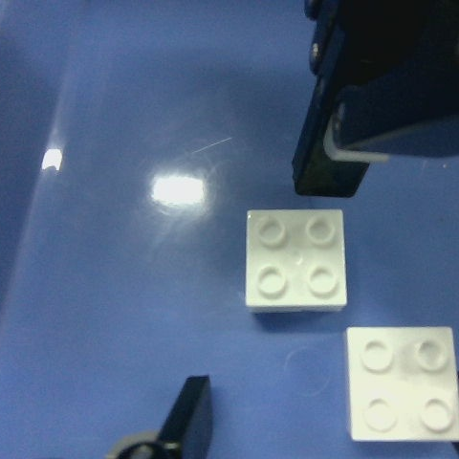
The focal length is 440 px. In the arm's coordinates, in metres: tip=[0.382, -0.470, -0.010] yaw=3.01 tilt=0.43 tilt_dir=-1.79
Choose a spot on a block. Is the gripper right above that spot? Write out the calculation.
Block: at (295, 246)
Going straight down, the gripper lands at: (326, 389)
Offset right in the picture ≈ -0.011 m
Offset up in the picture ≈ 0.045 m
Picture right, in the arm's axes = (cos(yaw), sin(yaw)) = (cos(3.01), sin(3.01)) = (-0.991, 0.131)
Picture up, in the arm's axes = (-sin(yaw), cos(yaw)) = (-0.131, -0.991)
Move = offset right × picture right + offset up × picture up = -0.011 × (-0.991, 0.131) + 0.045 × (-0.131, -0.991) = (0.005, -0.046) m
Goal = tip + move = (0.382, -0.470) + (0.005, -0.046) = (0.387, -0.516) m
Distance to move = √(0.005² + (-0.046)²) = 0.046 m
Lined up (within 0.02 m)? 0.046 ≥ 0.02, so no
